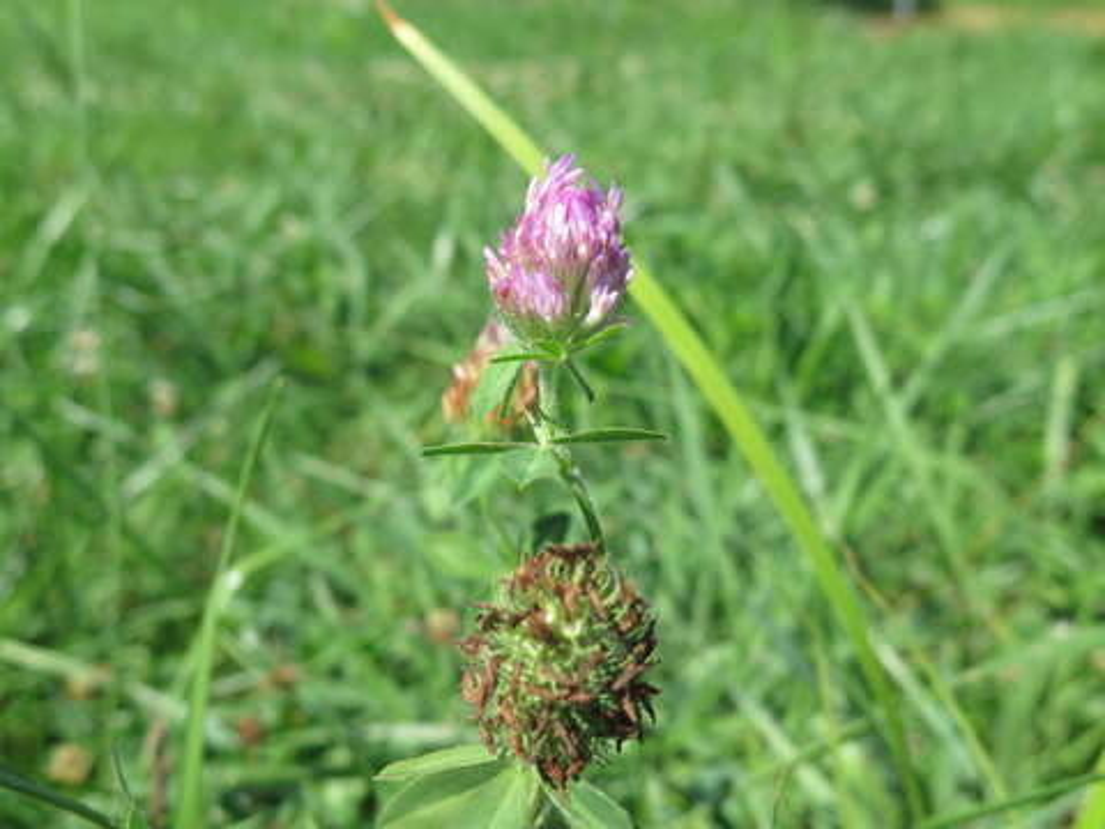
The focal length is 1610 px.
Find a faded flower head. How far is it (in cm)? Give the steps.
Position in the image: (560, 662)
Opposite edges: (546, 781), (583, 544)
Apparent span = √((583 - 546)² + (781 - 544)²) = 240 px
Real span ≈ 2.9 cm
Distance = focal length × real span / apparent span = 1610 × 2.9 / 240 = 19.5 cm
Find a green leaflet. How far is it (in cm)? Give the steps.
Position in the image: (436, 763)
Opposite edges: (374, 777), (493, 756)
Apparent span = √((493 - 374)² + (777 - 756)²) = 121 px
Real span ≈ 1.5 cm
Distance = focal length × real span / apparent span = 1610 × 1.5 / 121 = 20.0 cm
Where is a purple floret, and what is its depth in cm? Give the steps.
Position in the image: (560, 256)
Opposite edges: (537, 337), (574, 157)
Apparent span = √((574 - 537)² + (337 - 157)²) = 184 px
Real span ≈ 2.3 cm
Distance = focal length × real span / apparent span = 1610 × 2.3 / 184 = 20.1 cm
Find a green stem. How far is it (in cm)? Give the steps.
Position in the image: (565, 452)
Opposite edges: (539, 367), (599, 549)
Apparent span = √((599 - 539)² + (549 - 367)²) = 192 px
Real span ≈ 2.5 cm
Distance = focal length × real span / apparent span = 1610 × 2.5 / 192 = 21.0 cm
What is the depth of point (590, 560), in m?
0.199
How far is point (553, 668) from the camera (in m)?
0.191
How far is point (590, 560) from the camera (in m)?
0.199
